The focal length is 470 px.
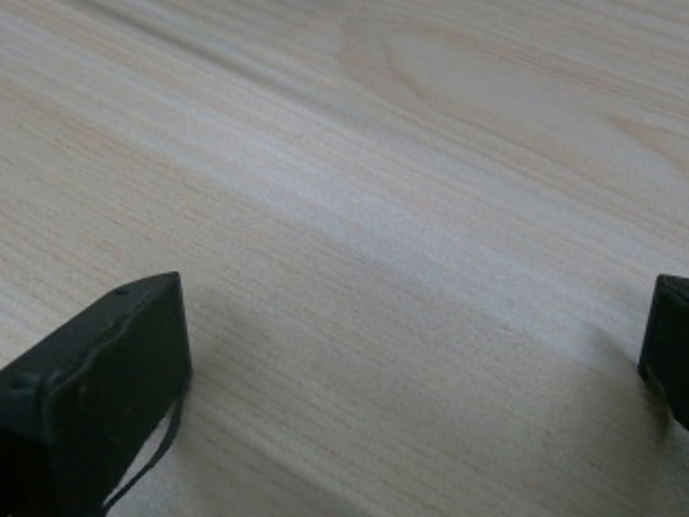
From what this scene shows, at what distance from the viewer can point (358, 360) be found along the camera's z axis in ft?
0.326

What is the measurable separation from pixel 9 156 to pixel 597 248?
15.3 centimetres

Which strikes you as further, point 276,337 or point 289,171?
point 289,171

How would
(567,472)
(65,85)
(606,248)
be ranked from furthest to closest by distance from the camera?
(65,85) > (606,248) > (567,472)

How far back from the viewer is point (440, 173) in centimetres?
12.0

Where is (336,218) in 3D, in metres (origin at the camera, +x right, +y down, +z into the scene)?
(-0.002, -0.010, 0.115)

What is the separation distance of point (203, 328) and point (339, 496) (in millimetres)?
45

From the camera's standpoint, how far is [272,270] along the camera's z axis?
11.0cm

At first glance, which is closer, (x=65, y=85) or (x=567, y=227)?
(x=567, y=227)

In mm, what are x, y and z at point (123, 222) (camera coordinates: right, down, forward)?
(-54, -9, 118)

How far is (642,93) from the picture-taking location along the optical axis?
0.425ft

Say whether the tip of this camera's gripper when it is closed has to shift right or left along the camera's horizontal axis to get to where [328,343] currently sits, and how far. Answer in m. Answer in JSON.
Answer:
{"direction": "left", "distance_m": 0.019}

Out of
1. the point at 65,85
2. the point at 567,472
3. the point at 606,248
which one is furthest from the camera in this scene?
the point at 65,85

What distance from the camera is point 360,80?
13.6cm

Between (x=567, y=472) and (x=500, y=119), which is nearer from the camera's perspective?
(x=567, y=472)

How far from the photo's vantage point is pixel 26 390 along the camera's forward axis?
5.0cm

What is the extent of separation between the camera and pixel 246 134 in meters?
0.129

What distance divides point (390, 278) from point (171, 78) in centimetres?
9.1

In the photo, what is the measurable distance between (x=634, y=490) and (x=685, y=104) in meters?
0.106

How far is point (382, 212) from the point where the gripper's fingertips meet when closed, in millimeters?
19

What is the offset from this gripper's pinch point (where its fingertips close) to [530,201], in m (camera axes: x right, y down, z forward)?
(0.031, -0.021, 0.003)

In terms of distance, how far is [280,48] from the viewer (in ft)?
0.473

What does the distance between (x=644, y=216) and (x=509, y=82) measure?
0.176 feet

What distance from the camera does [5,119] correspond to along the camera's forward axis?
13.6 centimetres

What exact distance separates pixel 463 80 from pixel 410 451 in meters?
0.102

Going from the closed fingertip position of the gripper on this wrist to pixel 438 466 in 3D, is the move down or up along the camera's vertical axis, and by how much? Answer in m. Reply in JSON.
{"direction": "down", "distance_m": 0.034}

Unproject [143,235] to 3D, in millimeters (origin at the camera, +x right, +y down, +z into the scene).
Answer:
(-48, -5, 116)
